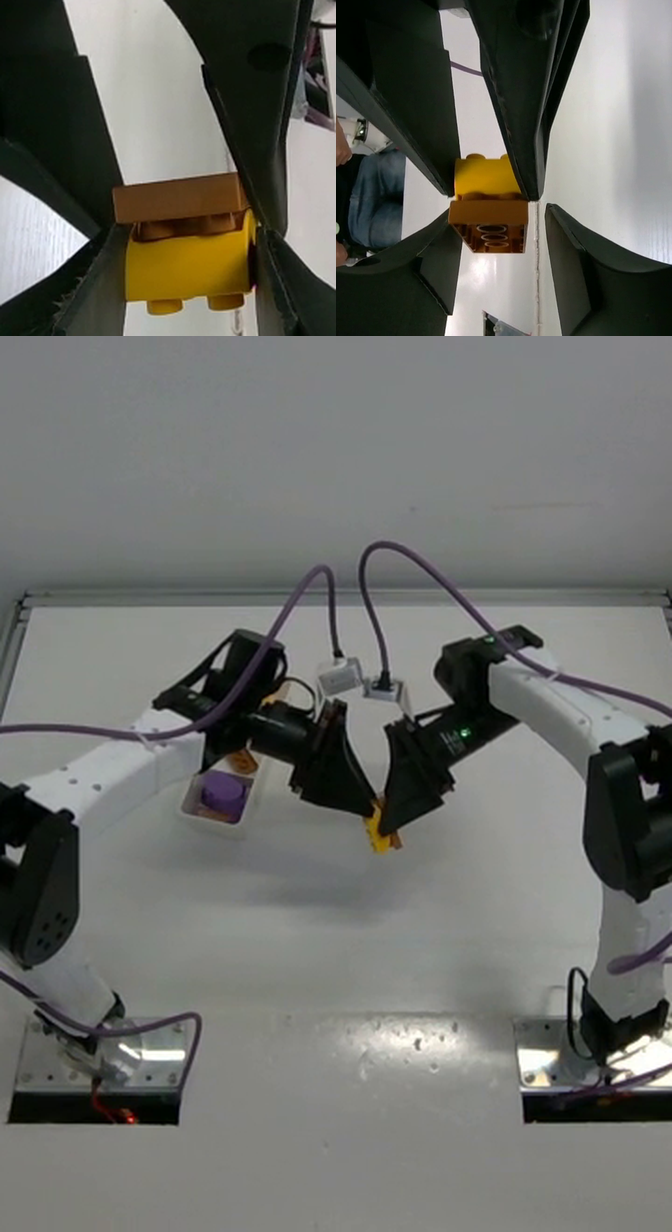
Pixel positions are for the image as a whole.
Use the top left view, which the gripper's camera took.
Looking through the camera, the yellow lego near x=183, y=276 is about 13.8 cm away.
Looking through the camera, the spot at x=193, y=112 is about 44.5 cm away.
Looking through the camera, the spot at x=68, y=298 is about 9.9 cm away.
